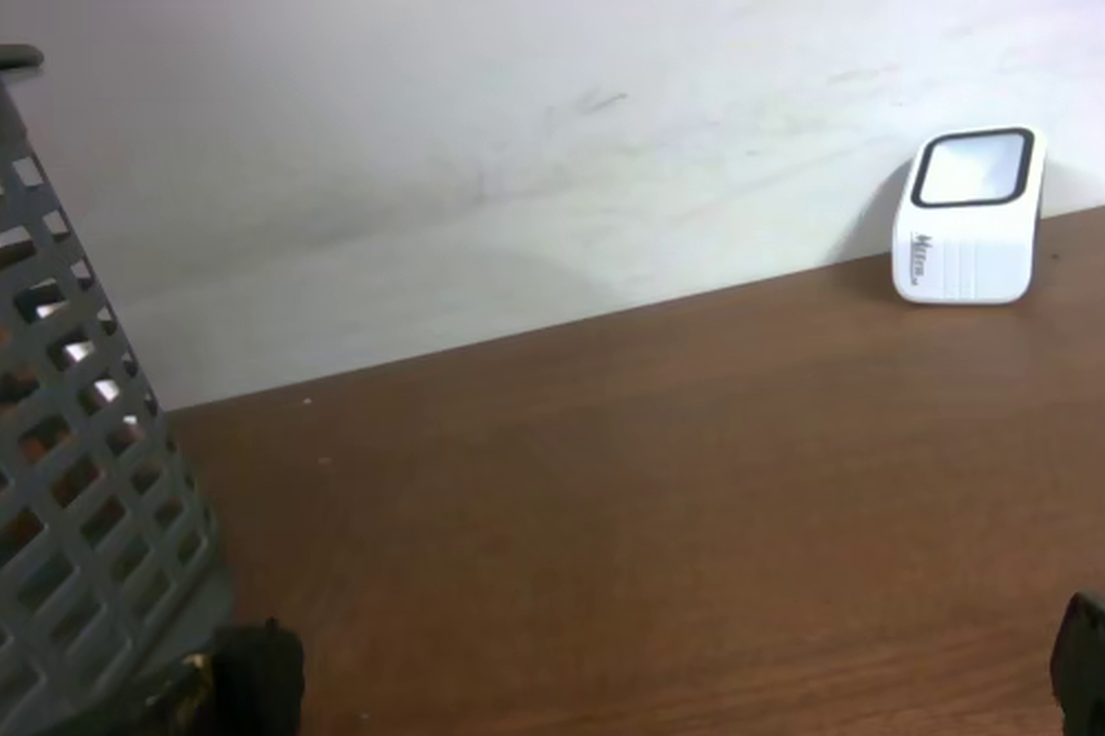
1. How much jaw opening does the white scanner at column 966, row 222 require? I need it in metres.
0.089 m
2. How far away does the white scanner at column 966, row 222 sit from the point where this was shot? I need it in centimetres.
47.9 cm
